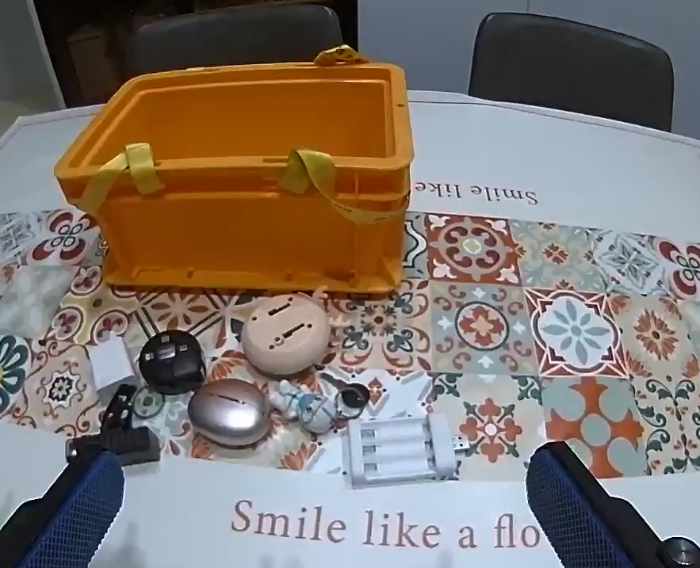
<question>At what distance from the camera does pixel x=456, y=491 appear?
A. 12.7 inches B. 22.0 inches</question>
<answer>A. 12.7 inches</answer>
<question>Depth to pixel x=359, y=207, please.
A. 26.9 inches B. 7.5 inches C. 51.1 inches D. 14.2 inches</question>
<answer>D. 14.2 inches</answer>
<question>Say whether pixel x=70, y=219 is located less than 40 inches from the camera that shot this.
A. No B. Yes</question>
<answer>B. Yes</answer>
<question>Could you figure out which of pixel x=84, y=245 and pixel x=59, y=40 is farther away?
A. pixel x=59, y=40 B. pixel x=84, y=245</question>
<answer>A. pixel x=59, y=40</answer>
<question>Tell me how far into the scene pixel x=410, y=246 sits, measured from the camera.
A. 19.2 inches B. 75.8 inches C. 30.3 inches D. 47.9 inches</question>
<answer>A. 19.2 inches</answer>
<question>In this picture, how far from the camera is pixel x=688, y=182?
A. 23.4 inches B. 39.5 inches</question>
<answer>A. 23.4 inches</answer>
